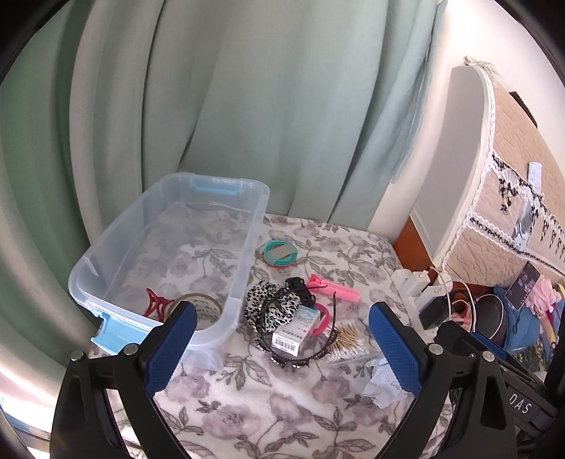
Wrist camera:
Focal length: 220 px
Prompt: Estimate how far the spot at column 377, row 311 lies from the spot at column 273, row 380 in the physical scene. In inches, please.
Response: ~10 in

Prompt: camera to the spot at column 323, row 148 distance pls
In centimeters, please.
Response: ~42 cm

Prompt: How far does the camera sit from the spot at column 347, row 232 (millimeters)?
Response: ~587 mm

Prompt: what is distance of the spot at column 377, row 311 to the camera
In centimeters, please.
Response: ~10 cm

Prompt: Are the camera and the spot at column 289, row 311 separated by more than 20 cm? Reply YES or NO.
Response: YES

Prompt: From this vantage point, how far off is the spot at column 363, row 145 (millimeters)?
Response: ~422 mm

